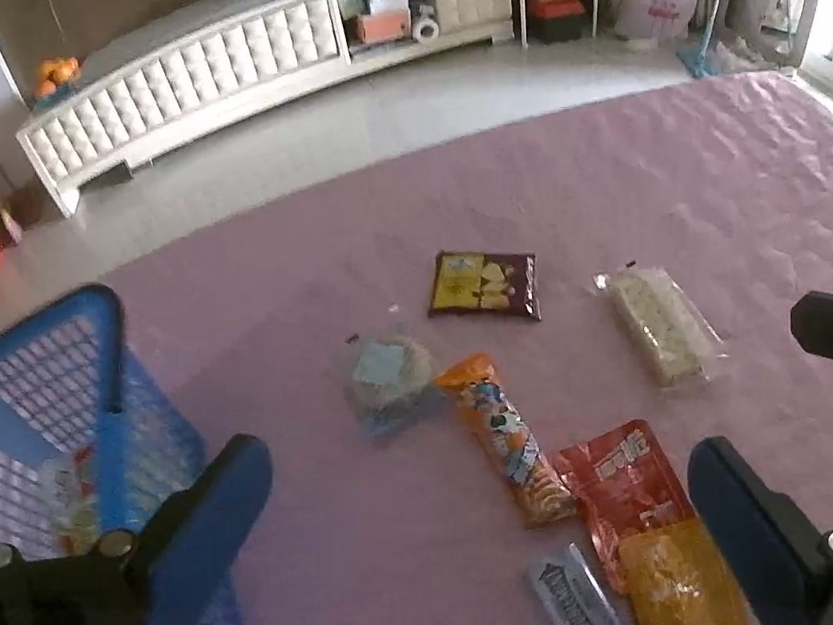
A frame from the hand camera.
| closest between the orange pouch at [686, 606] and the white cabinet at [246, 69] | orange pouch |
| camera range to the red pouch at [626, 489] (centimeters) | 24.3 |
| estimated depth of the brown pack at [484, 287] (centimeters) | 33.3 |
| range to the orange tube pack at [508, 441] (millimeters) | 246 |
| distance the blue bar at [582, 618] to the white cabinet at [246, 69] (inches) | 61.7 |
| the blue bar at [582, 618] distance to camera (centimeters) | 19.2 |
